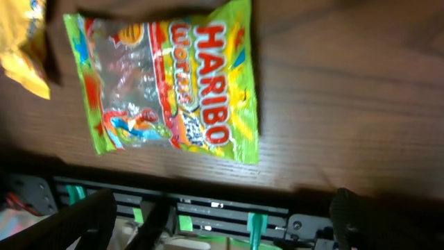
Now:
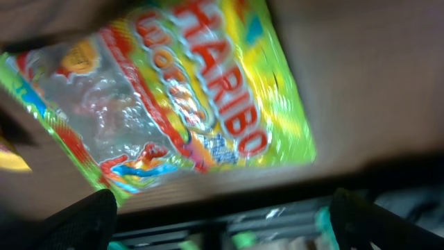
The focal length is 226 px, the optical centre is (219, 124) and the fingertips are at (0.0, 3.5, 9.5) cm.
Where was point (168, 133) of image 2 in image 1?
[163, 104]
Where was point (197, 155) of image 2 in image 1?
[176, 129]
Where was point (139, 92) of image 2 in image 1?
[156, 68]
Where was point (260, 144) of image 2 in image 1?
[223, 137]
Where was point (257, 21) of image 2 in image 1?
[243, 52]
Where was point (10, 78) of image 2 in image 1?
[73, 30]
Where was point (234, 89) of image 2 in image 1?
[217, 90]
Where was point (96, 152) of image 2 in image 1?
[107, 100]
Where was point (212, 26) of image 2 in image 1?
[216, 46]
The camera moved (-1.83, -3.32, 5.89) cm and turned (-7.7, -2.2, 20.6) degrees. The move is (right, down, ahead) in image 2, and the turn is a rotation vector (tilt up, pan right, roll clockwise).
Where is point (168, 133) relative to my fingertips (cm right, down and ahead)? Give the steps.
Match in image 1: (163, 104)
Lens distortion: small
With the camera's turn undone = (163, 104) rotated by (7.7, 2.2, -20.6) degrees = (162, 94)
Disparity in y = 94 - 133 = -39 px
Pixels from centre = 94 - 124 = -30 px
Depth = (focal length · move down - pixels from centre · move ahead) / disparity = (226 · (-3.32) - (-30) · 5.89) / (-39) = (-750.32 - (-176.7)) / (-39) = -573.62 / (-39) = 14.7 cm
Right of the camera = (x - centre x) · depth / focal length = (168 - 219) · 14.7 / 226 = -3.3 cm
Down from the camera = (y - centre y) · depth / focal length = (133 - 124) · 14.7 / 226 = 0.6 cm
From the fingertips = (right, down, depth) - fingertips = (-3.3, 0.6, 14.7) - (0.0, 3.5, 9.5) = (-3.3, -2.9, 5.2) cm
Would closing now pinch that exact spot? no
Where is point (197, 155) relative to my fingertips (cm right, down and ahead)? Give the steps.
Match in image 1: (176, 129)
Lens distortion: small
With the camera's turn undone = (176, 129) rotated by (7.7, 2.2, -20.6) degrees = (184, 112)
Disparity in y = 112 - 155 = -43 px
Pixels from centre = 112 - 124 = -12 px
Depth = (focal length · move down - pixels from centre · move ahead) / disparity = (226 · (-3.32) - (-12) · 5.89) / (-43) = (-750.32 - (-70.68)) / (-43) = -679.64 / (-43) = 15.8 cm
Right of the camera = (x - centre x) · depth / focal length = (197 - 219) · 15.8 / 226 = -1.5 cm
Down from the camera = (y - centre y) · depth / focal length = (155 - 124) · 15.8 / 226 = 2.2 cm
From the fingertips = (right, down, depth) - fingertips = (-1.5, 2.2, 15.8) - (0.0, 3.5, 9.5) = (-1.5, -1.3, 6.3) cm
Would closing now pinch that exact spot? no
